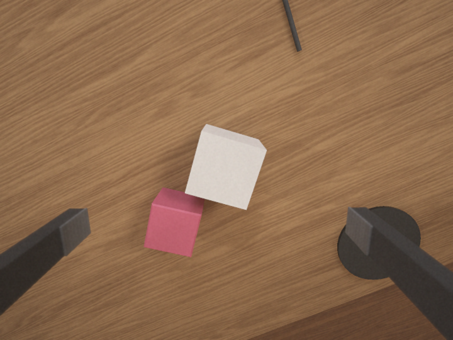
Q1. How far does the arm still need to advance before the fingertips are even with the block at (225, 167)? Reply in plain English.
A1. 10.5 centimeters ahead.

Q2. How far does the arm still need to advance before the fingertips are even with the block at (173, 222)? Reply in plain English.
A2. 11.5 centimeters ahead.

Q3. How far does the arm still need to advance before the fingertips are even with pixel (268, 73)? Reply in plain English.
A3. 15.8 centimeters ahead.

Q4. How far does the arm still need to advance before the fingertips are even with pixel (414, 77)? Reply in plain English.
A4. 15.9 centimeters ahead.

